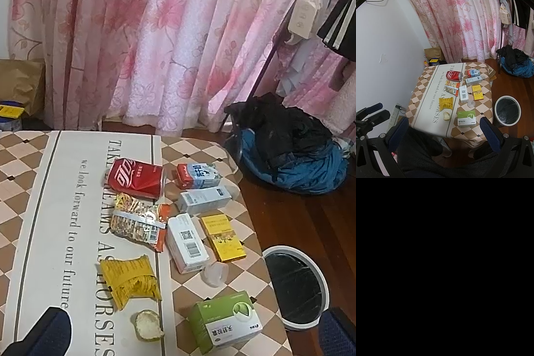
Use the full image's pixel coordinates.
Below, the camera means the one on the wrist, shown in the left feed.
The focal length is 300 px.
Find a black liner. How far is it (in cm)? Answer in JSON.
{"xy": [295, 285], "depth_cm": 86.0}
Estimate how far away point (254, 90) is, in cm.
131.2
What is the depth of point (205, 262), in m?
0.501
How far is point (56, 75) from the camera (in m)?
0.893
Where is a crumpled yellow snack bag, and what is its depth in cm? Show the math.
Position in the image: (131, 280)
Endpoints: (107, 285), (154, 273)
Size in the image = √((154 - 107)² + (285 - 273)²) = 49 px
Actual size ≈ 7.3 cm
Distance = focal length × actual size / size in the image = 300 × 7.3 / 49 = 44.7 cm
